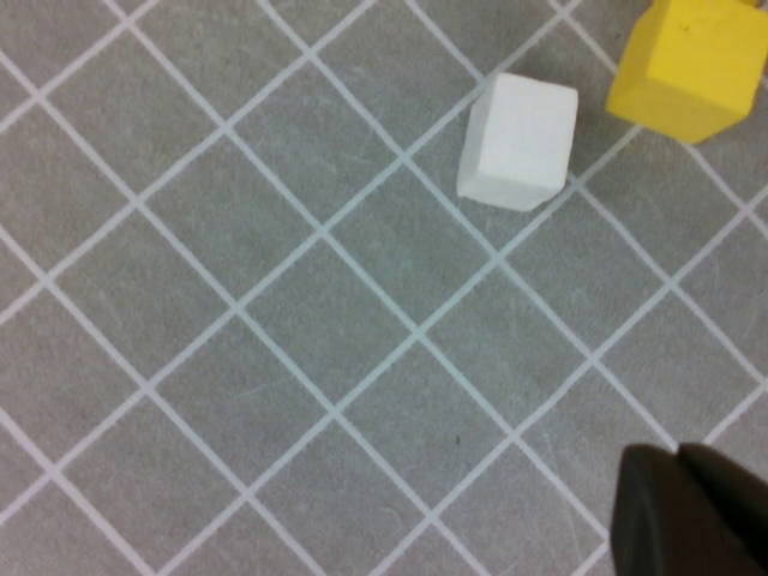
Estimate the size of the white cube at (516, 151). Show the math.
True span: about 4.2 cm
Edge pixels: (504, 208), (532, 79)
Span in pixels = sqrt((532 - 504)^2 + (208 - 79)^2) = 132 px
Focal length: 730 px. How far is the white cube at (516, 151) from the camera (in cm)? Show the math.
Distance from the camera = focal length * true span / span in pixels = 730 * 4.2 / 132 = 23.2 cm
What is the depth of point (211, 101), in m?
0.247
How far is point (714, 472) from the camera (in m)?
0.104
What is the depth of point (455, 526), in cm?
24.5
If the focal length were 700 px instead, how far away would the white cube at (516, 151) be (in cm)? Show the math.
Distance from the camera = focal length * true span / span in pixels = 700 * 4.2 / 132 = 22.3 cm
